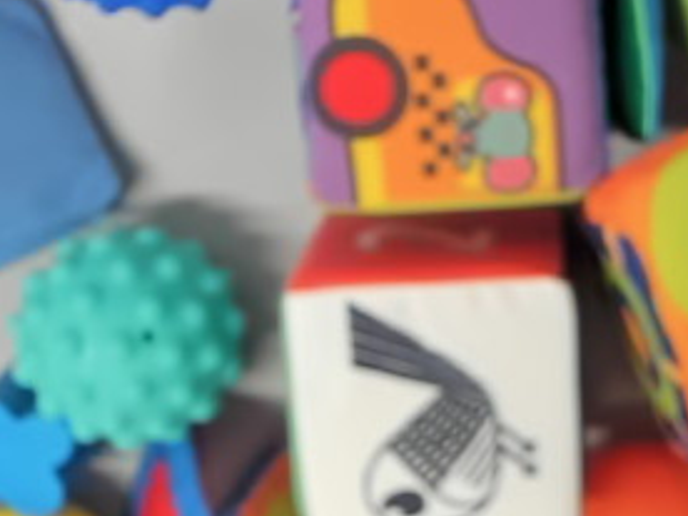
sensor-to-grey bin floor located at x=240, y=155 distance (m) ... 0.40
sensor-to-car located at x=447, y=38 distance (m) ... 0.31
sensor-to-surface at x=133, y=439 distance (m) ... 0.38
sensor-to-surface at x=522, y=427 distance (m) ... 0.33
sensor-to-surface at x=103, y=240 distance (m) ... 0.38
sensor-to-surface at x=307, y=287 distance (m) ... 0.34
